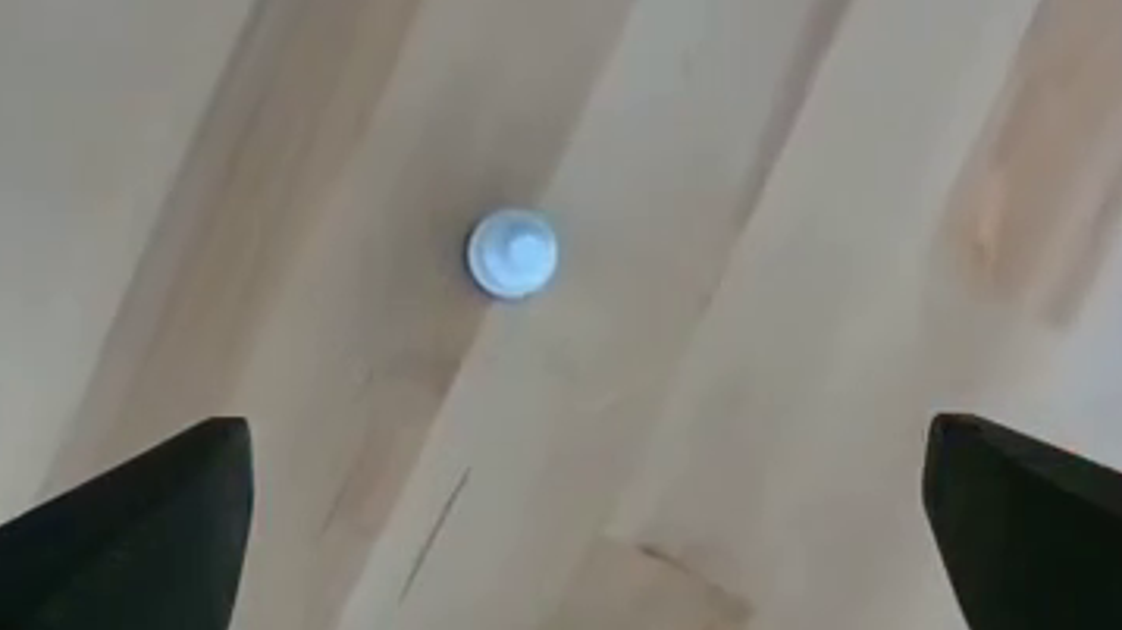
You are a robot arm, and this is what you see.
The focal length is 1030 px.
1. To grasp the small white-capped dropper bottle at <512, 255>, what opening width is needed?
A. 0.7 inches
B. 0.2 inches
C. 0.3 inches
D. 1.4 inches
A
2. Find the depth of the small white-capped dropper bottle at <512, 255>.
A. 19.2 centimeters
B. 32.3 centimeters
A
